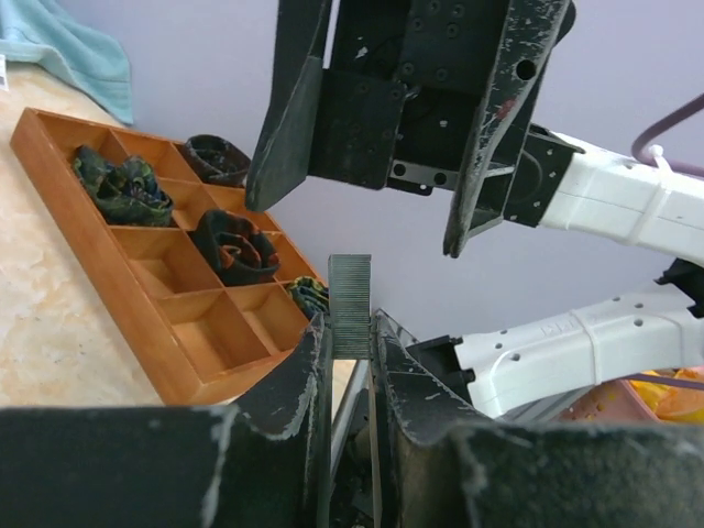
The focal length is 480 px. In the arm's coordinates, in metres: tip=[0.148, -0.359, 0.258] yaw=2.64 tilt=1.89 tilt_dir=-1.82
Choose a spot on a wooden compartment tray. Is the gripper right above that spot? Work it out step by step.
Wooden compartment tray: pixel (211, 334)
Where the gripper would land: (350, 325)
Gap right in the picture ≈ 0.001 m
Gap up in the picture ≈ 0.265 m
Picture right, in the arm's axes = (cos(yaw), sin(yaw)) = (cos(2.64), sin(2.64)) = (-0.877, 0.481)
Picture up, in the arm's axes = (-sin(yaw), cos(yaw)) = (-0.481, -0.877)
Move = gap right × picture right + gap up × picture up = 0.001 × (-0.877, 0.481) + 0.265 × (-0.481, -0.877) = (-0.128, -0.232) m
Goal = tip + move = (0.148, -0.359) + (-0.128, -0.232) = (0.020, -0.591) m
Distance to move = √((-0.128)² + (-0.232)²) = 0.265 m
Lined up (within 0.02 m)? 0.265 ≥ 0.02, so no
